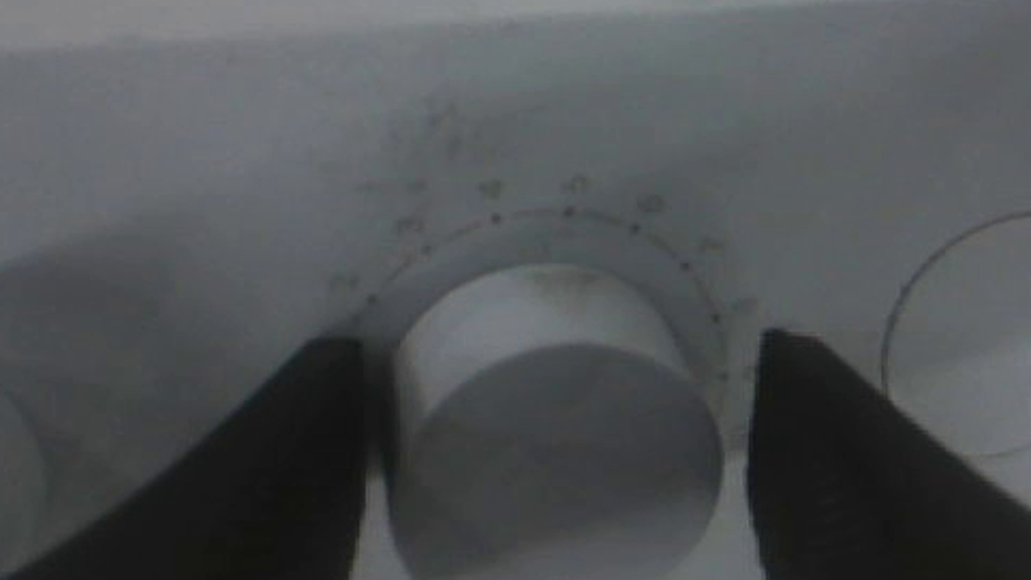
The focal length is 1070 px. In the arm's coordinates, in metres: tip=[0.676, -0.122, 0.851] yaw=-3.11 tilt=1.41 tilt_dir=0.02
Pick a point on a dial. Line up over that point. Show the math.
Dial: at (548, 309)
Spot straight below the gripper: (553, 415)
Gap right in the image ≈ 0.001 m
Gap up in the image ≈ 0.014 m
Image right, in the arm's axes = (cos(yaw), sin(yaw)) = (cos(-3.11), sin(-3.11)) = (-1.000, -0.032)
Image up, in the arm's axes = (-sin(yaw), cos(yaw)) = (0.032, -1.000)
Move = gap right * image right + gap up * image up = 0.001 * (-1.000, -0.032) + 0.014 * (0.032, -1.000) = (-0.001, -0.014) m
Goal = tip + move = (0.676, -0.122) + (-0.001, -0.014) = (0.675, -0.136) m
Distance to move = sqrt((-0.001)^2 + (-0.014)^2) = 0.014 m
Lined up to begin with (within 0.02 m)? 0.014 < 0.02, so yes
